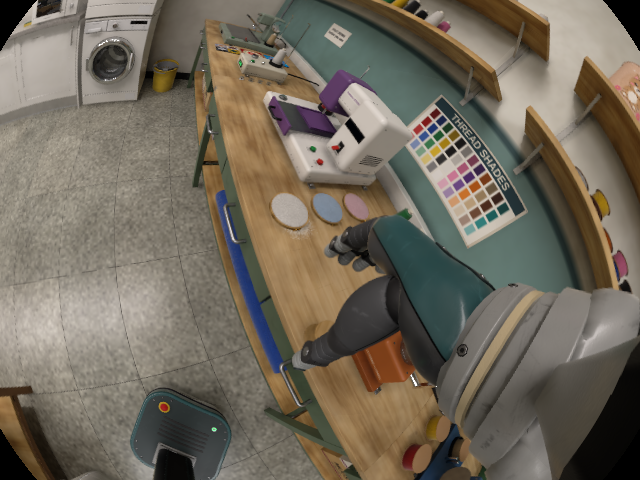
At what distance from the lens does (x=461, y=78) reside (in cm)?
63.4

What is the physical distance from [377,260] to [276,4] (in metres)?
2.85

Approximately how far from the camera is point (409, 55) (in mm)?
771

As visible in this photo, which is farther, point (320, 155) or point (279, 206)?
point (320, 155)

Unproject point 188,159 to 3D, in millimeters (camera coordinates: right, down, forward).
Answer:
(-993, -608, 1414)

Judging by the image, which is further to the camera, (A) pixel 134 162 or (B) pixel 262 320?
(A) pixel 134 162

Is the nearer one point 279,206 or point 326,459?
point 279,206

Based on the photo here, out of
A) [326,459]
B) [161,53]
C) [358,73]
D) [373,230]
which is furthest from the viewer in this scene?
[161,53]

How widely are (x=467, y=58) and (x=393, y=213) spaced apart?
708mm

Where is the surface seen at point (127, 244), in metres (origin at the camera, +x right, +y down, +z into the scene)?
(-1.088, 0.025, 0.937)

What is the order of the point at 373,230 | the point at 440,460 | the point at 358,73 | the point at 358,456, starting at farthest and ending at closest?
the point at 358,73, the point at 440,460, the point at 358,456, the point at 373,230

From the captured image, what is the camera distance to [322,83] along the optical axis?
115.2 cm

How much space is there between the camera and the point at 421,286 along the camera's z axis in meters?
0.08

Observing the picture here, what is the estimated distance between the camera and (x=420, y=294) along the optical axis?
76 millimetres

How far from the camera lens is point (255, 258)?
0.55 meters

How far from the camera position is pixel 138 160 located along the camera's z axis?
1.16m

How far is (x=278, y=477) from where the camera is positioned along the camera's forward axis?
73.1cm

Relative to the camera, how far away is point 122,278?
0.85 m

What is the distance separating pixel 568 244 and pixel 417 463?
2.849 ft

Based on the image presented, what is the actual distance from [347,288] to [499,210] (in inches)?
25.75

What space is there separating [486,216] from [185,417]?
4.684ft

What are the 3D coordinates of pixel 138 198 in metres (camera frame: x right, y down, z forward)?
(-1.150, -0.263, 1.075)

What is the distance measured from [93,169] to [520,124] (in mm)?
2337
